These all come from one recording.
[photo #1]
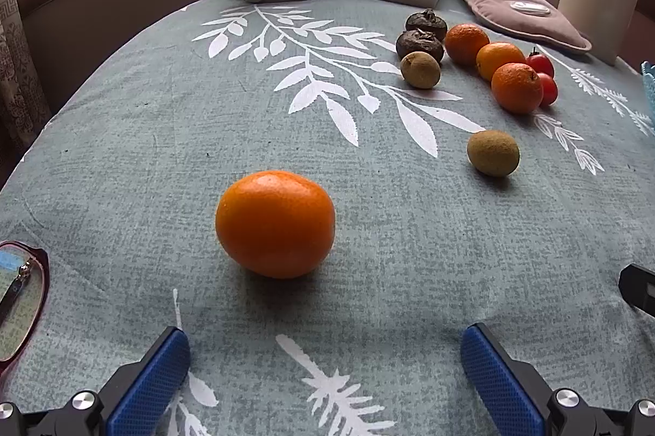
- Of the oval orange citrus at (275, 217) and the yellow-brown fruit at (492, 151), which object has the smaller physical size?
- the yellow-brown fruit
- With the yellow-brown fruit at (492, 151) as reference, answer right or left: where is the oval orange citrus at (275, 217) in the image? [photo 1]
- left
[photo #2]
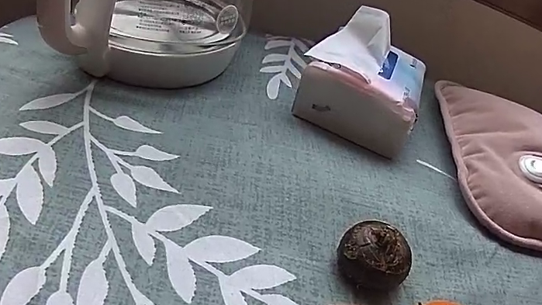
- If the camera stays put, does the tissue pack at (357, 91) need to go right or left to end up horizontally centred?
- left
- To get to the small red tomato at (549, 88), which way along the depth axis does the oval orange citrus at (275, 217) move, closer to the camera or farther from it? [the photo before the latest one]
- farther
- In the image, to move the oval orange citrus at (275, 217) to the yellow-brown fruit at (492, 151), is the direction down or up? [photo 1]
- up
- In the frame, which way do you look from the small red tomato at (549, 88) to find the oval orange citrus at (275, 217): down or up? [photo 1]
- down
